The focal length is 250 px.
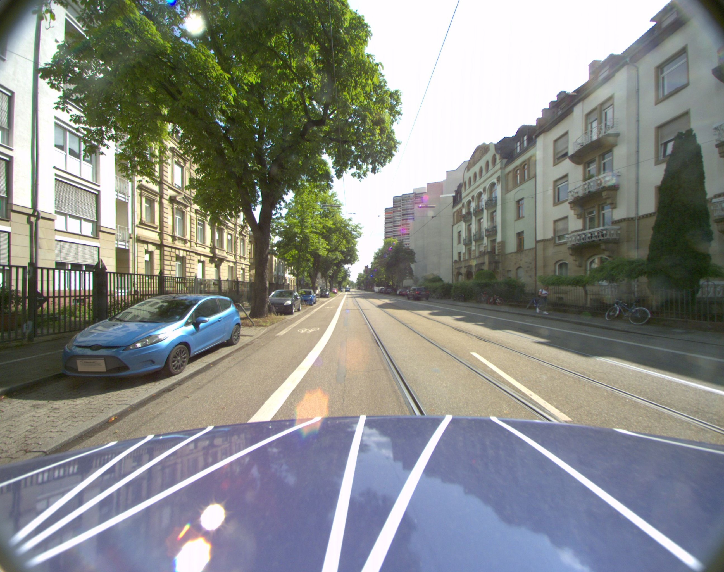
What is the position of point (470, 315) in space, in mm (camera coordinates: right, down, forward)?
(6232, 1560, 14818)

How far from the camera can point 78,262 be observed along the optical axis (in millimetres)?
13272

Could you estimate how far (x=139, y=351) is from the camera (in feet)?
14.3

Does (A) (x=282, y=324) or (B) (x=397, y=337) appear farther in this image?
(A) (x=282, y=324)

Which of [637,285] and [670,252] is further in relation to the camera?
[637,285]

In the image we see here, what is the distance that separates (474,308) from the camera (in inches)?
764

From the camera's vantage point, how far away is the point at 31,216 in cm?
1120

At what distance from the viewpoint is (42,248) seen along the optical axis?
11.6 meters

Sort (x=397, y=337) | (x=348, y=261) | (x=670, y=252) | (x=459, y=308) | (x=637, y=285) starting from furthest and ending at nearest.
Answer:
(x=348, y=261) > (x=459, y=308) > (x=637, y=285) > (x=670, y=252) > (x=397, y=337)

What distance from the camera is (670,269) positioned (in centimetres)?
974

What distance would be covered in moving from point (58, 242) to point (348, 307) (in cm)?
1626

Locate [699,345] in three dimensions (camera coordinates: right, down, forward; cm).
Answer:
(991, 166, 749)

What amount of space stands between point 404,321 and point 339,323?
10.7 ft

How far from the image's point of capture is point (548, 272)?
23.0 meters

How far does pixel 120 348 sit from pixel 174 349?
0.75 m

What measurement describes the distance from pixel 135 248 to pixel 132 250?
22 centimetres

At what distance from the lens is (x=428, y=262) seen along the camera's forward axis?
192 ft

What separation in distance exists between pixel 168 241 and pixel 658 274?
2865 cm

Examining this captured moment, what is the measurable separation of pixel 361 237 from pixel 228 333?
21.3 m

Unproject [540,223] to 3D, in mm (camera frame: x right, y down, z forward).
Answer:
(16435, -6068, 23647)

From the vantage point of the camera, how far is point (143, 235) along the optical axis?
1743cm

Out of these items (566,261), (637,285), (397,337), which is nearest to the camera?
(397,337)
